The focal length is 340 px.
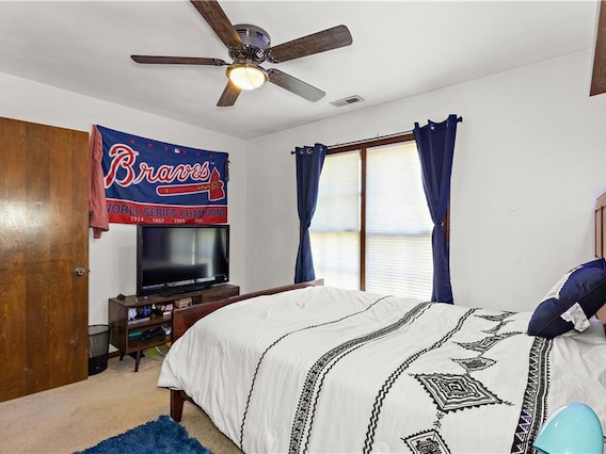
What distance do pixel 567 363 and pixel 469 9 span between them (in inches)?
75.7

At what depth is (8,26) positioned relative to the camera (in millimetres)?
2155

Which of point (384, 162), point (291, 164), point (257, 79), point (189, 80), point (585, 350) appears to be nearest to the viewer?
point (585, 350)

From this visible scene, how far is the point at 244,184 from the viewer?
4.86 metres

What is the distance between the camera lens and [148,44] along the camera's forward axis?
2349 mm

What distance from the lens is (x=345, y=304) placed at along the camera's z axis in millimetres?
2481

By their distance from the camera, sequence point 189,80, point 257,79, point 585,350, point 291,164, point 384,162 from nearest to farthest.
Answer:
point 585,350 < point 257,79 < point 189,80 < point 384,162 < point 291,164

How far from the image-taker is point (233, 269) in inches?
183

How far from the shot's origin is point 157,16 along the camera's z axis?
2053 mm

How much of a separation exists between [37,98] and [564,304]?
408 centimetres

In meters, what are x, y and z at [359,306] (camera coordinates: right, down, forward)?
(0.40, 0.56, 2.43)

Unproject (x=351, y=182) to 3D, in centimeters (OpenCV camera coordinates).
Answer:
(54, -49, 382)

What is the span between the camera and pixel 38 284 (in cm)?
271

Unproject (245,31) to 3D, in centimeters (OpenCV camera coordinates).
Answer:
(-35, -121, 210)

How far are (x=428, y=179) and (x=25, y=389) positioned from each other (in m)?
3.73

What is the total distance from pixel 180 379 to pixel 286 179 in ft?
9.34

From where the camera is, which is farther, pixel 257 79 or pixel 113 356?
pixel 113 356

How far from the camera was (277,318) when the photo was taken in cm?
205

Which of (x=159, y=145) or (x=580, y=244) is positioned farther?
(x=159, y=145)

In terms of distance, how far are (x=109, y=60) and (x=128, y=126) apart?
1.10 metres

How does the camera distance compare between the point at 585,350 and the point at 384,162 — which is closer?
the point at 585,350

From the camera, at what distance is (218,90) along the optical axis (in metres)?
3.12

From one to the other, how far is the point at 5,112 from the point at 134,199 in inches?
49.2
